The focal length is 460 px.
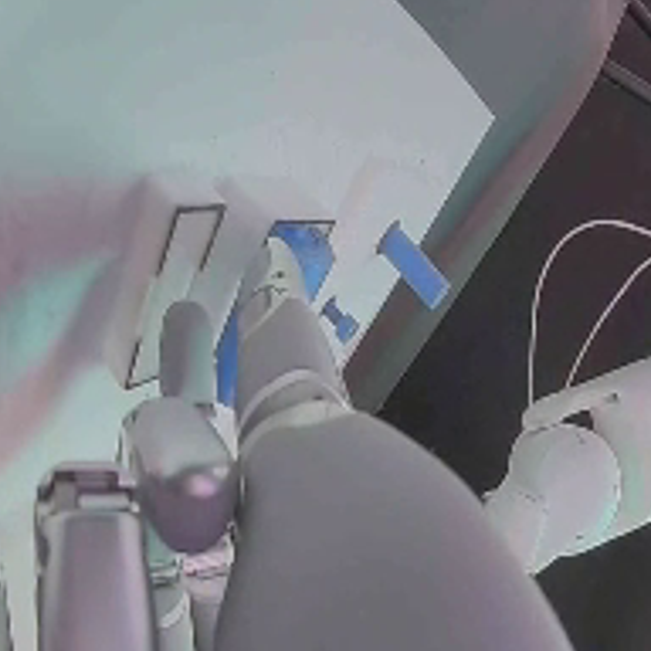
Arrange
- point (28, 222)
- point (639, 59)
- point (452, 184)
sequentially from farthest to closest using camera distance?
point (639, 59)
point (452, 184)
point (28, 222)

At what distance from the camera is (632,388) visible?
0.341 m

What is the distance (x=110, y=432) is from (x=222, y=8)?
12.7 centimetres

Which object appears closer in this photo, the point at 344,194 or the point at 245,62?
the point at 245,62

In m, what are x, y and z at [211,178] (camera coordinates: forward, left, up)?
(0.133, 0.033, 0.036)

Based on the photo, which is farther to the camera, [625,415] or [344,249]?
[625,415]

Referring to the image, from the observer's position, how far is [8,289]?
9.3cm

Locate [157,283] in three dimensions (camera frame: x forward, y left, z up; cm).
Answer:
(12.2, 4.6, 1.0)

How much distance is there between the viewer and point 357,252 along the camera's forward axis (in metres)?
0.258

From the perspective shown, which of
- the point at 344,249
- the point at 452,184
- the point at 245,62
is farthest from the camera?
the point at 452,184

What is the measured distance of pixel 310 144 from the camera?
164 mm

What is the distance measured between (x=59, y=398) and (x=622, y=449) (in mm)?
387

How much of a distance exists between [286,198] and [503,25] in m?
0.173

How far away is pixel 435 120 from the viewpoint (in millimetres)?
239

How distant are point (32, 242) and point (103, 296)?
0.031 metres

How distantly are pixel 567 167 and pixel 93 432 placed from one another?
0.722 meters

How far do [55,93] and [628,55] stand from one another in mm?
816

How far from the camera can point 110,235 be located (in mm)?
112

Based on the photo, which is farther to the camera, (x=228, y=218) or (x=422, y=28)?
(x=422, y=28)

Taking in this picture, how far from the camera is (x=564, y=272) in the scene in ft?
2.217

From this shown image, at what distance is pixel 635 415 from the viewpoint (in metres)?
0.330

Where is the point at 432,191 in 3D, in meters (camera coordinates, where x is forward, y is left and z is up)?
(0.304, -0.071, 0.073)

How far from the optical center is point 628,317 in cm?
64.3
